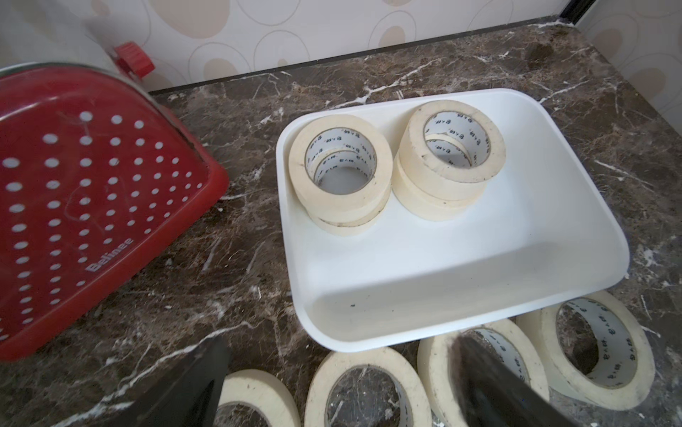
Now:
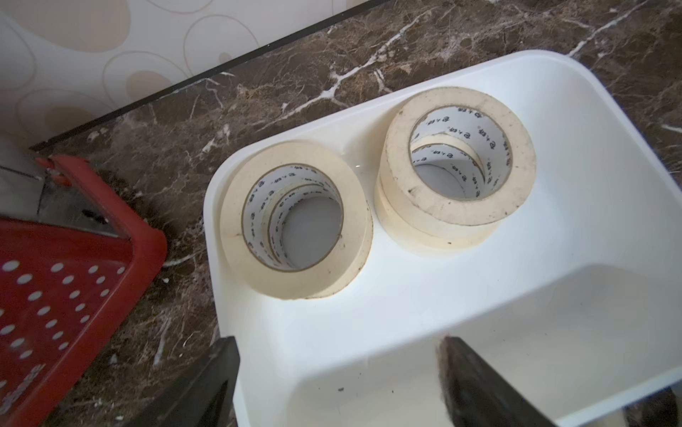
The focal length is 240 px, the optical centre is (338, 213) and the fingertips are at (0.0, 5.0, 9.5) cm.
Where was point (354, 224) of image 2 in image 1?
[384, 170]
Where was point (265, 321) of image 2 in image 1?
[304, 242]
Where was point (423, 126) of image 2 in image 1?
[433, 123]
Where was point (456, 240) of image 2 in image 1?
[449, 201]
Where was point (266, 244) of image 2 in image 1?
[314, 182]
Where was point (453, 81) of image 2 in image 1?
[455, 97]
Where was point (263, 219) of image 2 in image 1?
[312, 168]
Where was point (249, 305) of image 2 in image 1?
[297, 223]
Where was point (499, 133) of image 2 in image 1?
[483, 133]
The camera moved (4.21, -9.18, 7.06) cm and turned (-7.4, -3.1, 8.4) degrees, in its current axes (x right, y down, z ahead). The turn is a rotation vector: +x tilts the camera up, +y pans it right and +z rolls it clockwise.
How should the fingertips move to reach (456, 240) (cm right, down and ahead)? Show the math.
In image 1: (449, 201)
Lens distortion: small
Without the rotation = (449, 201) rotated by (7.4, 3.1, -8.4) degrees = (462, 151)
Shift in y = 151 - 240 = -89 px
Pixels from centre = 151 - 213 = -62 px
Depth = (focal length · move down - pixels from centre · move ahead) / shift = (240 · (-9.18) - (-62) · 7.06) / (-89) = (-2203.2 - (-437.72)) / (-89) = -1765.48 / (-89) = 19.8 cm
Right of the camera = (x - centre x) · depth / focal length = (456 - 338) · 19.8 / 240 = 9.7 cm
Down from the camera = (y - centre y) · depth / focal length = (240 - 213) · 19.8 / 240 = 2.2 cm
From the fingertips = (right, down, depth) - fingertips = (9.7, 2.2, 19.8) - (0.0, 5.0, 9.5) = (9.7, -2.8, 10.3) cm
Between the fingers? no
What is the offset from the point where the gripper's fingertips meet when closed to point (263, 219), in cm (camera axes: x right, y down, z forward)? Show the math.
In image 1: (312, 168)
Lens distortion: small
Without the rotation = (312, 168) rotated by (7.4, 3.1, -8.4) degrees = (316, 139)
Shift in y = 139 - 219 = -80 px
Pixels from centre = 139 - 213 = -74 px
Depth = (focal length · move down - pixels from centre · move ahead) / shift = (240 · (-9.18) - (-74) · 7.06) / (-80) = (-2203.2 - (-522.44)) / (-80) = -1680.76 / (-80) = 21.0 cm
Right of the camera = (x - centre x) · depth / focal length = (263 - 338) · 21.0 / 240 = -6.6 cm
Down from the camera = (y - centre y) · depth / focal length = (219 - 213) · 21.0 / 240 = 0.5 cm
From the fingertips = (right, down, depth) - fingertips = (-6.6, 0.5, 21.0) - (0.0, 5.0, 9.5) = (-6.6, -4.5, 11.5) cm
Between the fingers? no
